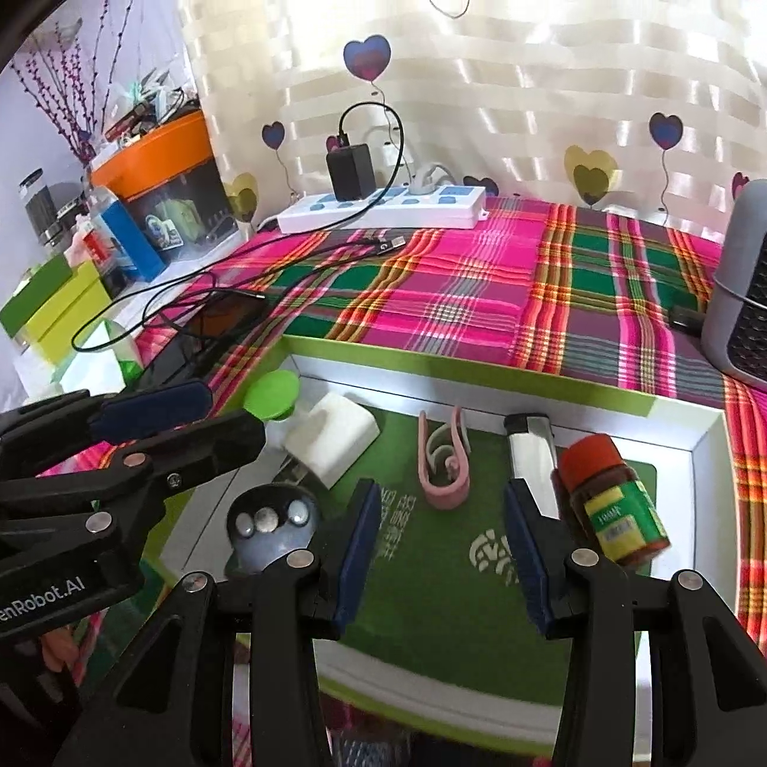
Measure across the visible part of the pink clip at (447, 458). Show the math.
Physical span ≈ 2.1 cm
Endpoints: (418, 458), (467, 458)
Apparent span = 467 - 418 = 49 px
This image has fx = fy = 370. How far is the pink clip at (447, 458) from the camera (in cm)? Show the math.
Distance = focal length * physical span / apparent span = 370 * 2.1 / 49 = 15.9 cm
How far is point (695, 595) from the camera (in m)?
0.057
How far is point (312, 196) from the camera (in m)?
0.420
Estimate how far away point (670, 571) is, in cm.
12.0
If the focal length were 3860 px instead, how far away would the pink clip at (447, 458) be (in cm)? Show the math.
Distance = focal length * physical span / apparent span = 3860 * 2.1 / 49 = 165.4 cm
